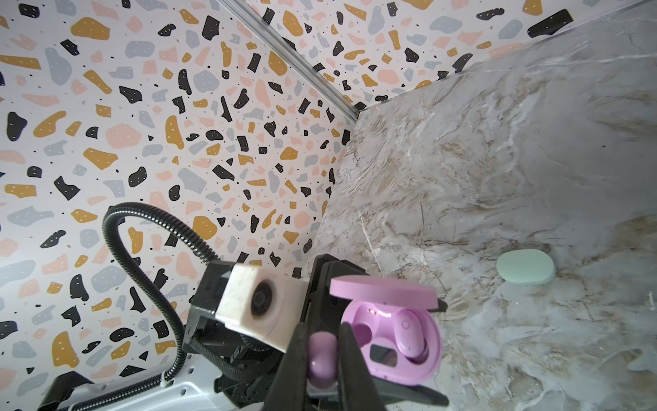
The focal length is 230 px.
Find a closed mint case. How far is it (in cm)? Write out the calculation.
Location: (525, 267)
Opposite edges: (525, 249), (525, 284)
Span in the image = 284 − 249 = 35 px
Physical span ≈ 4.3 cm
Depth = focal length × physical span ÷ span in the image = 230 × 4.3 ÷ 35 = 28.3 cm
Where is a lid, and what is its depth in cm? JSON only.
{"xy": [382, 286], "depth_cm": 11.4}
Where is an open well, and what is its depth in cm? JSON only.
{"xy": [361, 330], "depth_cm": 14.5}
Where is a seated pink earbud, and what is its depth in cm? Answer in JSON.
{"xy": [408, 335], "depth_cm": 12.2}
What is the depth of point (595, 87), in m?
0.335
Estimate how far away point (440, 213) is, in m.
0.443
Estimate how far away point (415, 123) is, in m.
0.590
